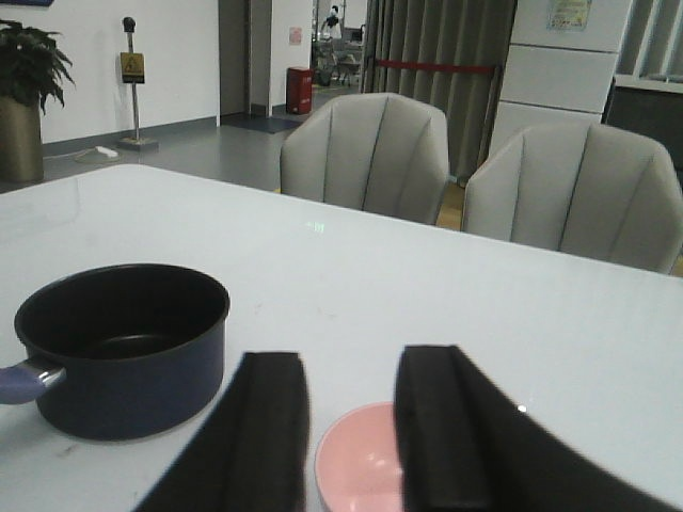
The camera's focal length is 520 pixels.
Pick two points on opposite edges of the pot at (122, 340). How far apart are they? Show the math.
Real size ≈ 15.8 cm
Edge pixels: (21, 341), (223, 360)
Size in the image = √((223 - 21)² + (360 - 341)²) = 203 px
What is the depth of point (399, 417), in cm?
10.1
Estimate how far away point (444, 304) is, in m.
0.692
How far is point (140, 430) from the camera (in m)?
0.425
